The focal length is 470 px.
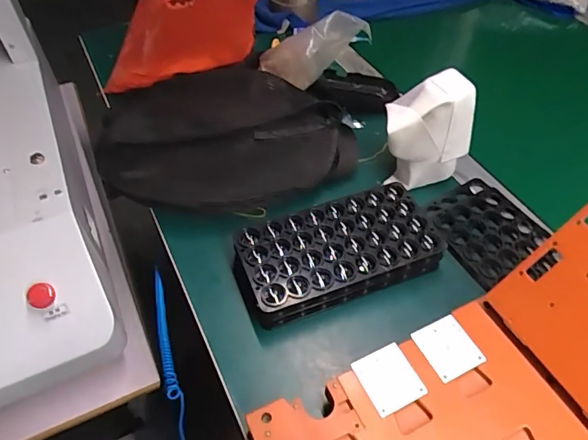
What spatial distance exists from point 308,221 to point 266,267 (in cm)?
6.9

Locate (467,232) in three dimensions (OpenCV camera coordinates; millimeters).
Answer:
(188, 13, 505)

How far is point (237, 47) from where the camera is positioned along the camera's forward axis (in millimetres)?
694

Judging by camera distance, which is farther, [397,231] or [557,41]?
[557,41]

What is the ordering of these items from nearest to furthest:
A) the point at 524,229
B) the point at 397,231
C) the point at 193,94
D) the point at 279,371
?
the point at 279,371
the point at 397,231
the point at 524,229
the point at 193,94

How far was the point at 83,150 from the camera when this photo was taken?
90.5cm

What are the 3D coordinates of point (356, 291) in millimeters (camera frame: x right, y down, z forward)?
(61, 70, 454)

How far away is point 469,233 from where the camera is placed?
50.4 centimetres

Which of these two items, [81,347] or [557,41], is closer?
[81,347]

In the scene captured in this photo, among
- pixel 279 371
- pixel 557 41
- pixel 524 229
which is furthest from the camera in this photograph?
pixel 557 41

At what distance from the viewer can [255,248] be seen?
46.0 centimetres

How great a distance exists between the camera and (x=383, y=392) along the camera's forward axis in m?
0.37

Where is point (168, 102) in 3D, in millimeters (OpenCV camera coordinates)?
(-160, -150, 594)

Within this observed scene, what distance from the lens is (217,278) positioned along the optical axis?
482 mm

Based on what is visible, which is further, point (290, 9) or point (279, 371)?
point (290, 9)

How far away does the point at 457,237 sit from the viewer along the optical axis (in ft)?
1.65

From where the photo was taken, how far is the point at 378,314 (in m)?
0.46

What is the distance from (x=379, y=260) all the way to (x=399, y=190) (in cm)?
9.1

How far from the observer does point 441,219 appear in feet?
1.71

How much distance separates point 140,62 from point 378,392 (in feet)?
1.52

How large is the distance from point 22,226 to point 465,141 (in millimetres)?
516

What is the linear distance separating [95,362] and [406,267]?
408 millimetres

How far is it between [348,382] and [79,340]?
35.5cm
